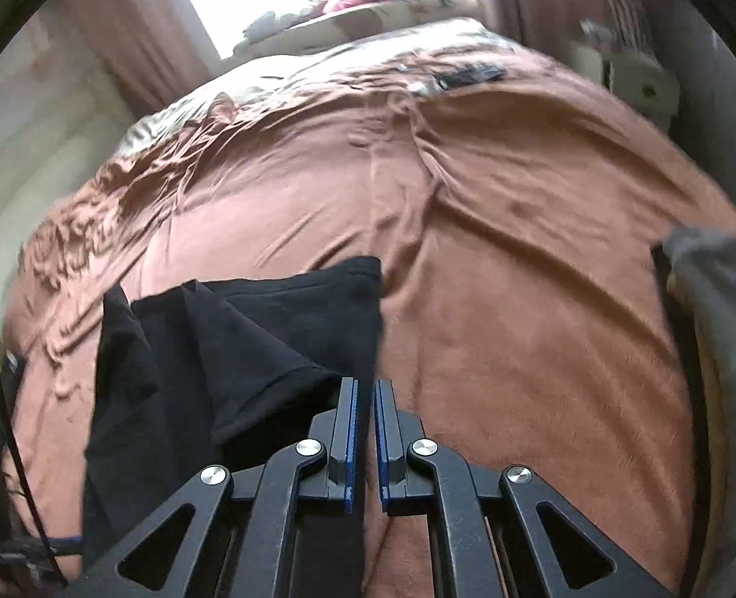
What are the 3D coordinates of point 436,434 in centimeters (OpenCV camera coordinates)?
(3.7, 7.4, 16.0)

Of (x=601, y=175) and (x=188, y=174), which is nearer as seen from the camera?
(x=601, y=175)

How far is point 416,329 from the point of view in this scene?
0.20 meters

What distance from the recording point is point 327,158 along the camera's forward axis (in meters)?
0.37

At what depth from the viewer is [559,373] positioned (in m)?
0.16

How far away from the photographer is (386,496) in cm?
6.5

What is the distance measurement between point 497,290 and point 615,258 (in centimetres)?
10.0

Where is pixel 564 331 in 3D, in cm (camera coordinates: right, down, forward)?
(12.1, 1.9, 17.0)

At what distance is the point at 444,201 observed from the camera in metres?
0.26

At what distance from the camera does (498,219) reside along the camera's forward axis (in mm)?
236

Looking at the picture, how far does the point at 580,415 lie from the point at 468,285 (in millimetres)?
113

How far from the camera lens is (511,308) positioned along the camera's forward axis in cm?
19.1

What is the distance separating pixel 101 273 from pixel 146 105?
1239 millimetres

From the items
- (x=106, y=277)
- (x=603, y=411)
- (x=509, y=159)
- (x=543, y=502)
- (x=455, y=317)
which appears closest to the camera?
(x=543, y=502)

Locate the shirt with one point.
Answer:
[248,352]

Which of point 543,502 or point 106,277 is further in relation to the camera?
point 106,277

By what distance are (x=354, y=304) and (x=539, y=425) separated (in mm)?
135

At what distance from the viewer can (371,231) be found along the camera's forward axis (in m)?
0.27
